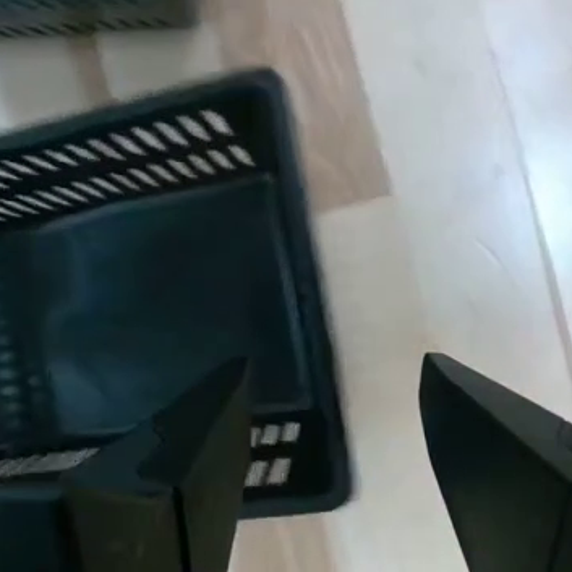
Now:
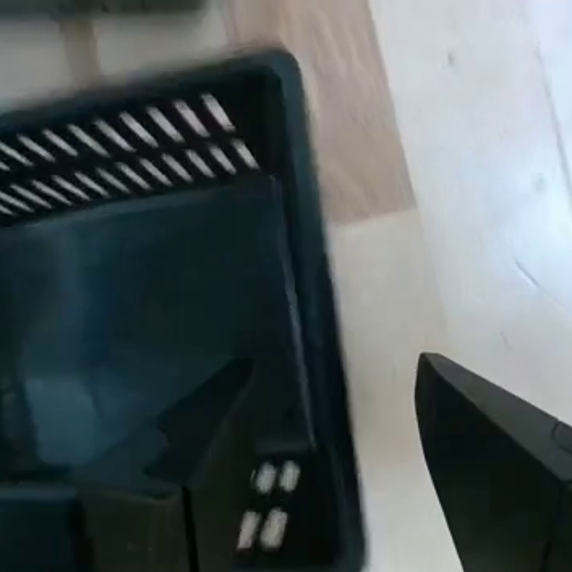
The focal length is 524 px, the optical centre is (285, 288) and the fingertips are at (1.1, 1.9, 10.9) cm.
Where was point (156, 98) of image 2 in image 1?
[161, 114]
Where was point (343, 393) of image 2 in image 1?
[332, 366]
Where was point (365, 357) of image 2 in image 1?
[352, 331]
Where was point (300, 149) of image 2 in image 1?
[289, 151]
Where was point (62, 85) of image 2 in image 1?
[73, 98]
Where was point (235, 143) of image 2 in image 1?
[232, 147]
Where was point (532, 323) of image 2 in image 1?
[495, 293]
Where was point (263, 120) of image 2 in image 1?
[255, 129]
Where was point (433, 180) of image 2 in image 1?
[406, 170]
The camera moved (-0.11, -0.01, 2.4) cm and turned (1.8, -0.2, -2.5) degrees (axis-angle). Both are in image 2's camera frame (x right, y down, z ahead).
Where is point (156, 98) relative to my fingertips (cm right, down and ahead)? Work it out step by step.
In image 1: (161, 114)
Lens distortion: small
Without the rotation = (161, 114) rotated by (-1.8, 0.2, 2.5) degrees = (171, 127)
Parallax in y = 127 - 98 = 29 px
Pixels from centre = 127 - 288 = -161 px
Depth = (focal length × move down - pixels from centre × move ahead) / parallax = (524 × (-0.01) - (-161) × 2.4) / 29 = (-5.24 - (-386.4)) / 29 = 381.16 / 29 = 13.1 cm
Right of the camera = (x - centre x) × depth / focal length = (156 - 285) × 13.1 / 524 = -3.2 cm
Down from the camera = (y - centre y) × depth / focal length = (98 - 288) × 13.1 / 524 = -4.8 cm
From the fingertips = (right, down, depth) - fingertips = (-3.2, -4.8, 13.1) - (1.1, 1.9, 10.9) = (-4.3, -6.7, 2.2) cm
Would closing now pinch that exact spot? no
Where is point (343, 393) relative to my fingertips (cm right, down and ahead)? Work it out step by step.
In image 1: (332, 366)
Lens distortion: small
Without the rotation = (332, 366) rotated by (-1.8, 0.2, 2.5) degrees = (330, 385)
Parallax in x = 330 - 343 = -13 px
Pixels from centre = 330 - 285 = 45 px
Depth = (focal length × move right - pixels from centre × move ahead) / parallax = (524 × (-0.11) - 45 × 2.4) / (-13) = (-57.64 - 108) / (-13) = -165.64 / (-13) = 12.7 cm
Right of the camera = (x - centre x) × depth / focal length = (343 - 285) × 12.7 / 524 = 1.4 cm
Down from the camera = (y - centre y) × depth / focal length = (393 - 288) × 12.7 / 524 = 2.5 cm
From the fingertips = (right, down, depth) - fingertips = (1.4, 2.5, 12.7) - (1.1, 1.9, 10.9) = (0.3, 0.6, 1.8) cm
Would closing now pinch that exact spot? no
